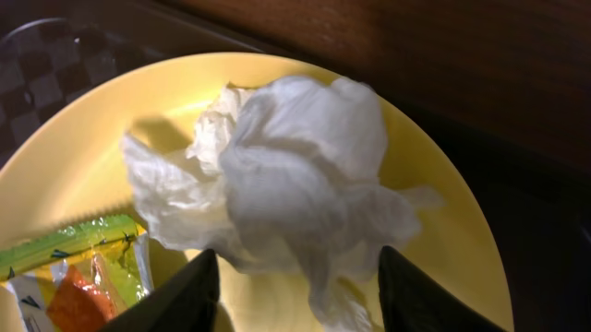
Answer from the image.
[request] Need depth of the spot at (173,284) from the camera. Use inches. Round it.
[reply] 3
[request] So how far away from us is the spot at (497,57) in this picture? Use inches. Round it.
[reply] 5
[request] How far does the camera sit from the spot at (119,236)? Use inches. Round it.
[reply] 4
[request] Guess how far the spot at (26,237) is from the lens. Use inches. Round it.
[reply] 4
